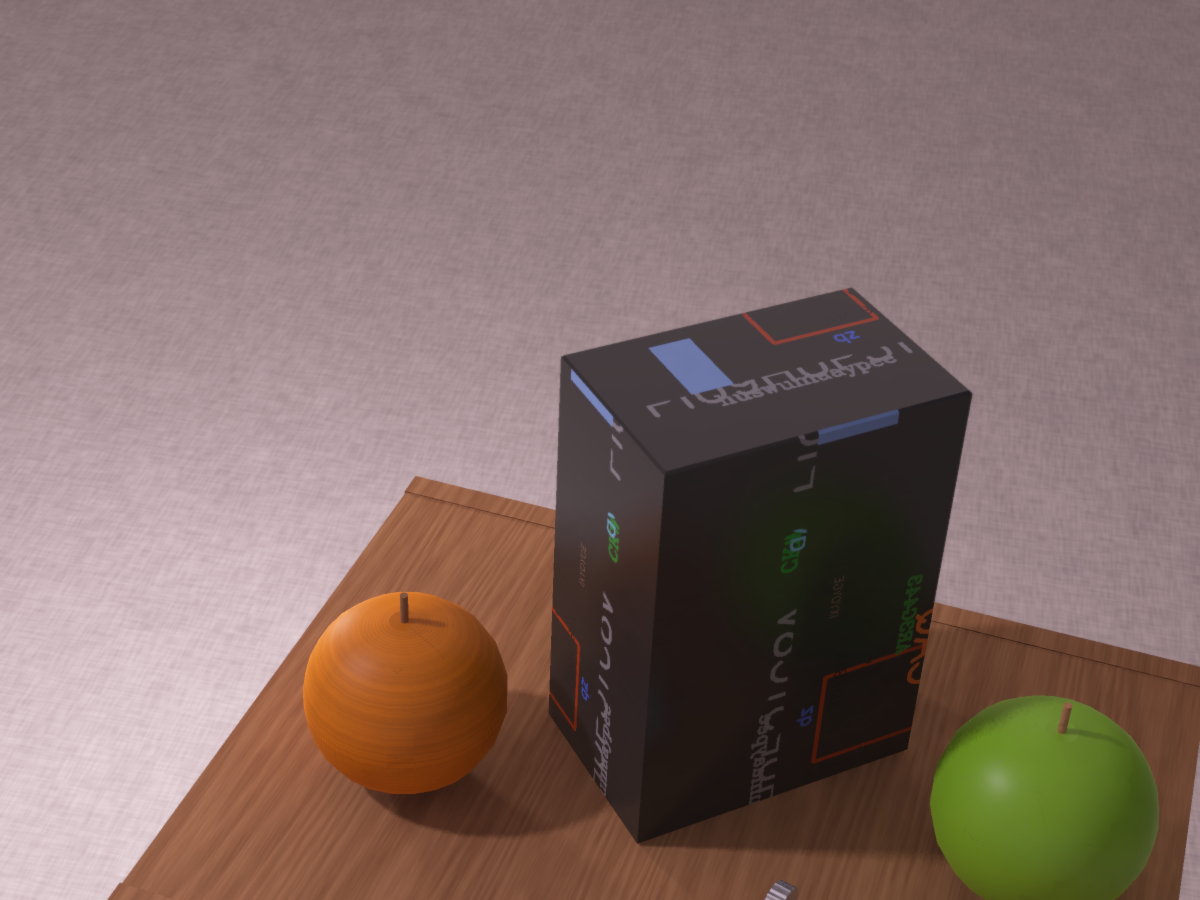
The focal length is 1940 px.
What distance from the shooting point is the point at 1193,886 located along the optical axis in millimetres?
1275

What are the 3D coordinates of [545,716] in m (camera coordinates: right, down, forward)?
(-0.018, 0.089, 0.647)

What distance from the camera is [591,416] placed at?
555 millimetres

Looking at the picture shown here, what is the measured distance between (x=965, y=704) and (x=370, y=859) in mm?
209

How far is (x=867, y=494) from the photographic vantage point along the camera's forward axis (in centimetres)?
56.1

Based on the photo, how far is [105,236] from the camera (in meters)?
1.909

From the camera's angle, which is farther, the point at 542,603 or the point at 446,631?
the point at 542,603

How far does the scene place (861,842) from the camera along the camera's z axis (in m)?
0.607

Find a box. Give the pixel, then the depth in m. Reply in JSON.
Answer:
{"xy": [747, 553], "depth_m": 0.552}

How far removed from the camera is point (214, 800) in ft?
2.003

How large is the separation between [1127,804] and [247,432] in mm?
1190

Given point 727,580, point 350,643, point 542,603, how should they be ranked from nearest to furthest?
point 727,580 < point 350,643 < point 542,603

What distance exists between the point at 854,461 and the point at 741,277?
1356mm

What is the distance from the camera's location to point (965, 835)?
562mm

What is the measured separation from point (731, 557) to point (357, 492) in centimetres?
106.4

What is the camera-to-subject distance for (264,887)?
1.911 ft

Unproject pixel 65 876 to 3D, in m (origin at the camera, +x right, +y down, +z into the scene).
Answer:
(-0.342, 0.273, 1.243)

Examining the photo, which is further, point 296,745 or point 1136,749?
point 296,745
